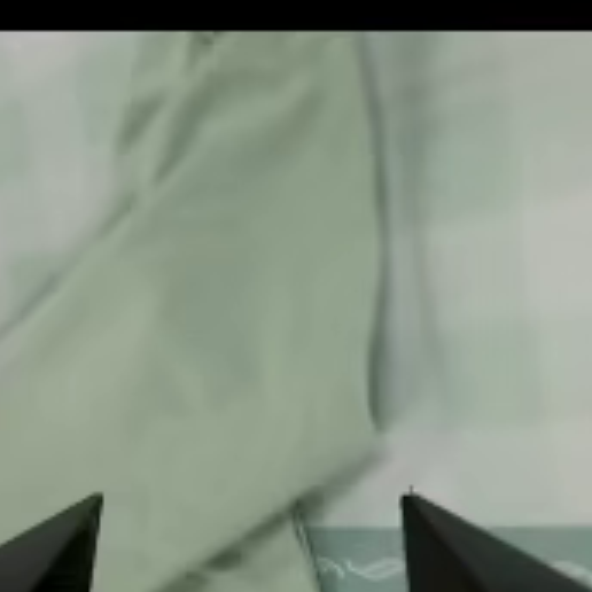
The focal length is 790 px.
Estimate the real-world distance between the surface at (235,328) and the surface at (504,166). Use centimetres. 13.9 centimetres
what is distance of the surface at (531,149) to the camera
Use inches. 11.0 inches
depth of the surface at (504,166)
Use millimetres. 287 millimetres
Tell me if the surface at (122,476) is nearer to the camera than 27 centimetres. no
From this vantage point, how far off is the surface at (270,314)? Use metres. 0.352 metres
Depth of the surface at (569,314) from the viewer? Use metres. 0.280 metres
